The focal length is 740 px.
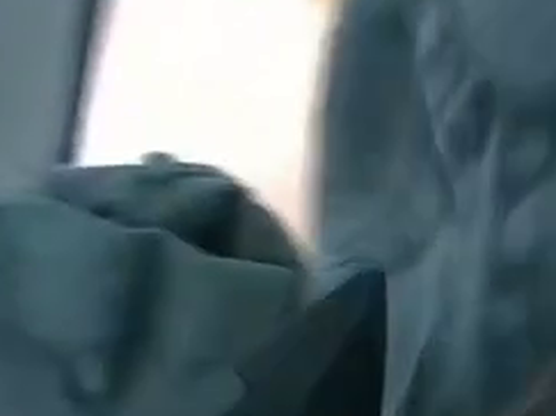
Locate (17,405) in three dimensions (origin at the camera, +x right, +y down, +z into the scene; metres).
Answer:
(-0.102, 0.080, 0.331)

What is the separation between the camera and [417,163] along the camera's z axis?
104 millimetres

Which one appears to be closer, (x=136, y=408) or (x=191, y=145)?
(x=136, y=408)

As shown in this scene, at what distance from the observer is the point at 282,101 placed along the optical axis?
0.483m

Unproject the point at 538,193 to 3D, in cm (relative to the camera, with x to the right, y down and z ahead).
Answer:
(3.3, -0.2, 9.0)

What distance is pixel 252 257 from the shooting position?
317 mm

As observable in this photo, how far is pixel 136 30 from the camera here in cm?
59.4

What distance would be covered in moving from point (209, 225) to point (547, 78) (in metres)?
0.238

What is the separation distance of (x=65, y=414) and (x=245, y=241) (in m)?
0.101

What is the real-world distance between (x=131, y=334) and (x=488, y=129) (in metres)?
0.237

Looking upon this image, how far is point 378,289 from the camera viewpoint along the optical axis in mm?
100

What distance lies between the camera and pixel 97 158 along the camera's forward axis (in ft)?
1.873

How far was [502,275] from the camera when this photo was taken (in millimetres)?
91

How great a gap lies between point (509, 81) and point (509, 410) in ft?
0.141

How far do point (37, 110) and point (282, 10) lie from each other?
1.937m

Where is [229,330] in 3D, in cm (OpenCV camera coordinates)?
(-1.7, 4.8, 30.6)

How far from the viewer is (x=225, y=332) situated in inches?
12.03

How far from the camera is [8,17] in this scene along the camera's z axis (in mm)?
2583

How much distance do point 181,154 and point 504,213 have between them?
1.448ft
